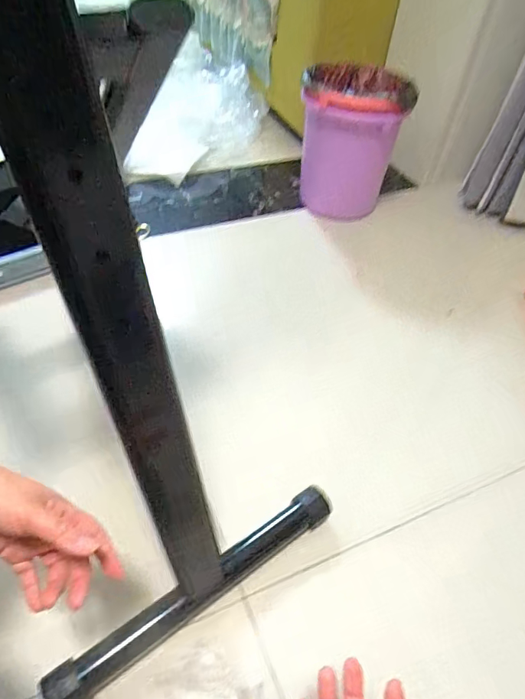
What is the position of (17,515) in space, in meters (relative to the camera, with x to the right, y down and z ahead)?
(-0.189, 0.128, 0.357)

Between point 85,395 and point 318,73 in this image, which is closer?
point 85,395

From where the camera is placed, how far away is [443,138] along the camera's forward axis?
124.7 centimetres

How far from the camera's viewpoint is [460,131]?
4.012ft

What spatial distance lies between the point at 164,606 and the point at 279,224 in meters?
0.89

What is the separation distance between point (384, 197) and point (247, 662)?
1050 millimetres

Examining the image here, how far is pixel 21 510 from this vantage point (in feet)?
1.18

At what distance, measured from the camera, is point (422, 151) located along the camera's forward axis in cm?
129.0

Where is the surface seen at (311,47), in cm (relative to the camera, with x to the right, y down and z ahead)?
(13.8, -86.0, 130.9)

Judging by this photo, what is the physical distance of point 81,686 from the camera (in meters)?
0.49

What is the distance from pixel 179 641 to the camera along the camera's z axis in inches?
21.43

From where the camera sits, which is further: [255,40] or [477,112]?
[255,40]

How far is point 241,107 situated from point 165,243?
51.2 cm

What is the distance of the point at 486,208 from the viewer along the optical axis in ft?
3.90

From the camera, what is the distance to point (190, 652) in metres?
0.54

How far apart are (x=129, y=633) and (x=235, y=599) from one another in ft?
0.42

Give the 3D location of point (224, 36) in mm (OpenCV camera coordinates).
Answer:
(-121, -997, 1467)

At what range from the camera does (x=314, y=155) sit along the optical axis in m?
1.08

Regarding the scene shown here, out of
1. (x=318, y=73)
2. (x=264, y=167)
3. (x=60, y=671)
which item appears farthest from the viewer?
(x=264, y=167)

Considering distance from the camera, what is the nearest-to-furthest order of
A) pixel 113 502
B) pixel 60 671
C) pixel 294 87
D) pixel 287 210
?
pixel 60 671
pixel 113 502
pixel 287 210
pixel 294 87

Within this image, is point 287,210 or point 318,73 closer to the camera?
point 318,73

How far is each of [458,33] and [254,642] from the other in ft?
4.28

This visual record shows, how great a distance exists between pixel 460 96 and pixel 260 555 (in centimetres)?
118.8
